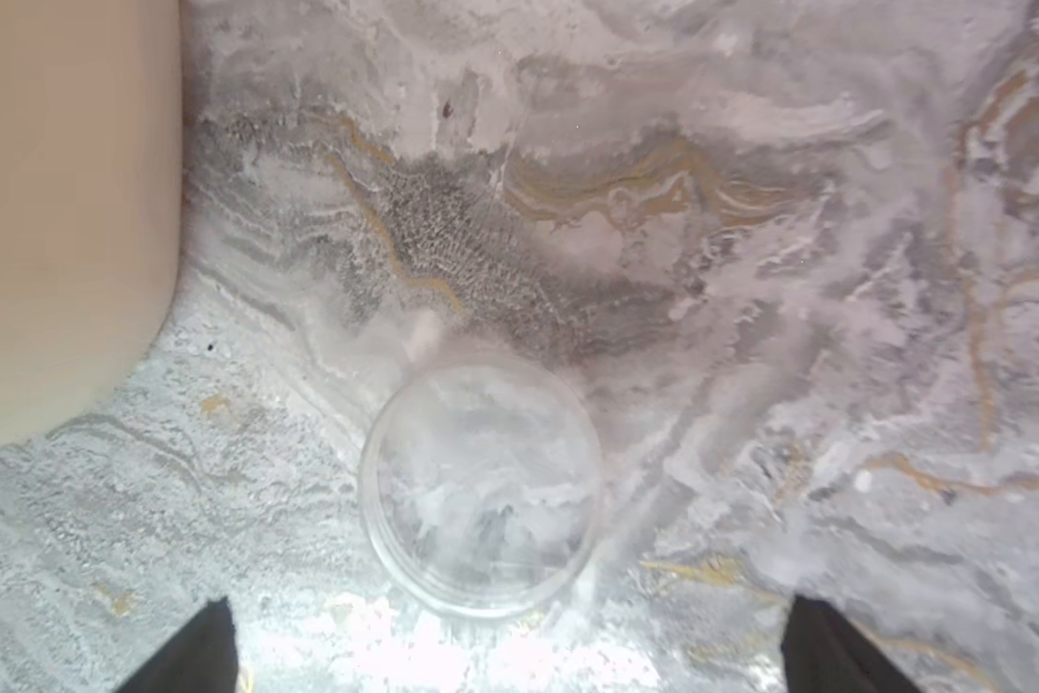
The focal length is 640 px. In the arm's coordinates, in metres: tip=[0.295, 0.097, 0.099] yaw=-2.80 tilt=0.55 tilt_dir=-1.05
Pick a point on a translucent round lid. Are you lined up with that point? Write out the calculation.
Translucent round lid: pixel (484, 489)
Going straight down, the gripper lands at: (542, 495)
Gap right in the image ≈ -0.016 m
Gap up in the image ≈ 0.002 m
Image right, in the arm's axes = (cos(yaw), sin(yaw)) = (cos(-2.80), sin(-2.80)) = (-0.942, -0.335)
Image up, in the arm's axes = (-sin(yaw), cos(yaw)) = (0.335, -0.942)
Move = gap right × image right + gap up × image up = -0.016 × (-0.942, -0.335) + 0.002 × (0.335, -0.942) = (0.016, 0.003) m
Target = tip + move = (0.295, 0.097) + (0.016, 0.003) = (0.311, 0.100) m
Distance to move = √(0.016² + 0.003²) = 0.016 m
Lined up (within 0.02 m)? 0.016 < 0.02, so yes
